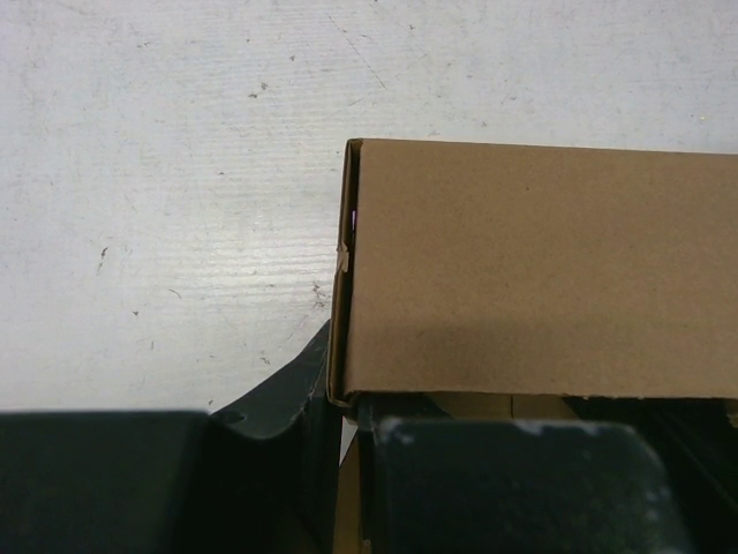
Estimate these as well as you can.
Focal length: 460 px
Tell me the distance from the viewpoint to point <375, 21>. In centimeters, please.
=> Around 21.9 centimeters.
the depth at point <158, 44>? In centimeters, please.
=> Roughly 21.4 centimeters.
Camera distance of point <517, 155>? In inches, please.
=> It's 4.2 inches away.
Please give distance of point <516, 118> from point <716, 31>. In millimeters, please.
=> Just about 114 millimeters.
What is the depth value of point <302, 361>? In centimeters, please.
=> 10.6 centimeters or so.
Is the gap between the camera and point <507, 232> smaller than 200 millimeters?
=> Yes.
